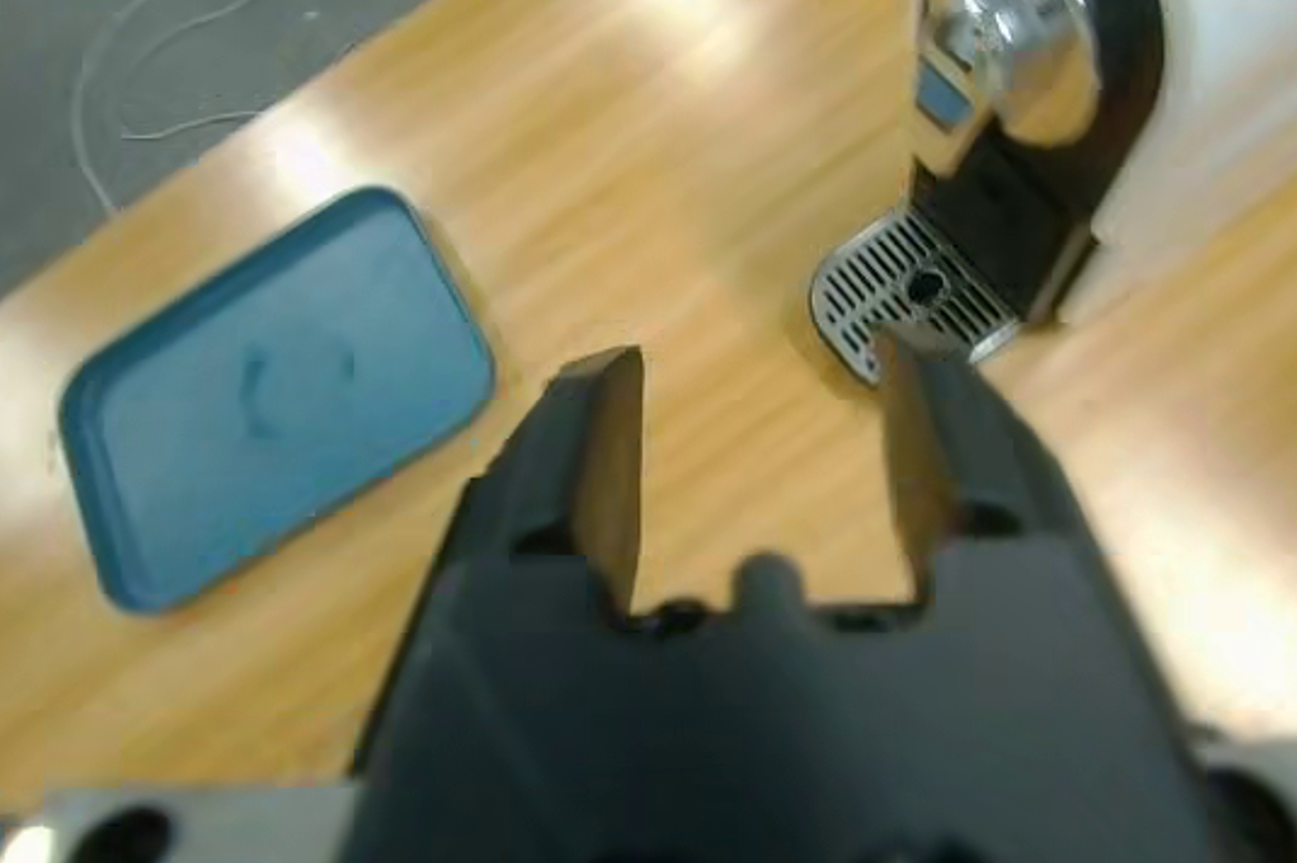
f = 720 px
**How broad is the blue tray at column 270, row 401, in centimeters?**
24.3

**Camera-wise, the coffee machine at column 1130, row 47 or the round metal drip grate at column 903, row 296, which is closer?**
coffee machine

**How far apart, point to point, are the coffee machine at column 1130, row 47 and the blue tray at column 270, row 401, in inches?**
17.1

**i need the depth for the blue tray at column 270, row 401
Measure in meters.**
0.399

